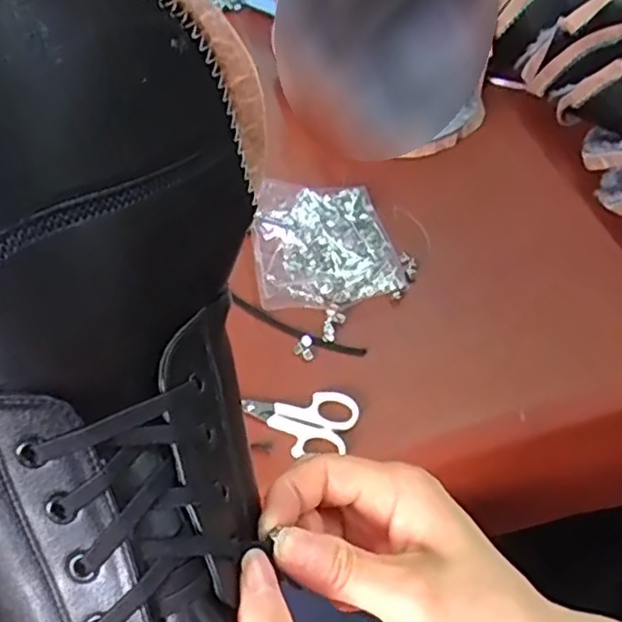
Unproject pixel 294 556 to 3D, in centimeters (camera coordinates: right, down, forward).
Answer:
(-0.6, 8.9, 24.5)

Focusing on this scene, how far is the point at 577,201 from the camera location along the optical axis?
2.124 ft

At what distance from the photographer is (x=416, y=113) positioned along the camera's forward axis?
26.96 inches

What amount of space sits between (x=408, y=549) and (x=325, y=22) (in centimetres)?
58.0

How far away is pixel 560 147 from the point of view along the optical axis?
0.688 metres

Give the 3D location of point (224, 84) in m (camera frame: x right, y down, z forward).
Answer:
(-0.030, -0.080, 0.237)

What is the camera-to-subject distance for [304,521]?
0.263 m

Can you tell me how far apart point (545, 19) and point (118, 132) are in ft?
1.929

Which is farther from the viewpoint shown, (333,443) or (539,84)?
(539,84)

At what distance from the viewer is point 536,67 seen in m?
0.707

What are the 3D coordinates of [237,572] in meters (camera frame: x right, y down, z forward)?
(-0.026, 0.091, 0.233)

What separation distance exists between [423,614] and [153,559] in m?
0.097

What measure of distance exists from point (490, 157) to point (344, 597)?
0.552m

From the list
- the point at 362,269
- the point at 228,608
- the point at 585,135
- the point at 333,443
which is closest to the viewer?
the point at 228,608

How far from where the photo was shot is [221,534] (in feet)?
0.760

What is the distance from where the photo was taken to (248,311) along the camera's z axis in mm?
569

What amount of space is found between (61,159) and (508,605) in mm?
218

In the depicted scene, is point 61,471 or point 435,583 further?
point 435,583

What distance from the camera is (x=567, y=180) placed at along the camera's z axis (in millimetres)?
660

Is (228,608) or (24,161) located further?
(228,608)

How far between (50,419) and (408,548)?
0.142 m

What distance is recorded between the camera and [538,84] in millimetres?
701

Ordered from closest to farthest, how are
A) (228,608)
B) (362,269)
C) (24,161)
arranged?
(24,161), (228,608), (362,269)
